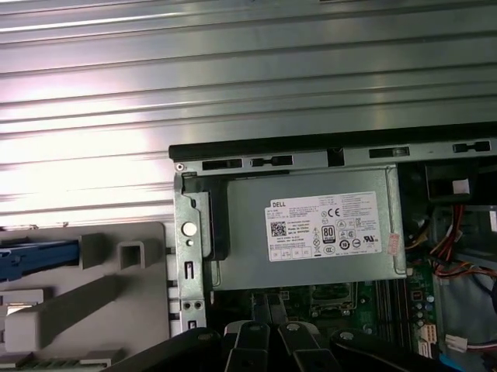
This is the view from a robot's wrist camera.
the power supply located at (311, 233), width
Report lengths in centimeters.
Roughly 8.0 cm.
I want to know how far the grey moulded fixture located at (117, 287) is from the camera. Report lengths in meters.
Roughly 0.369 m.
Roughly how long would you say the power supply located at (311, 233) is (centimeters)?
Roughly 11.9 cm.
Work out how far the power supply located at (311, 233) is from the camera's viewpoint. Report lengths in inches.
Roughly 8.4 in.
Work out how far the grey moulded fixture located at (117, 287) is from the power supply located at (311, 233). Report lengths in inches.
Roughly 10.6 in.
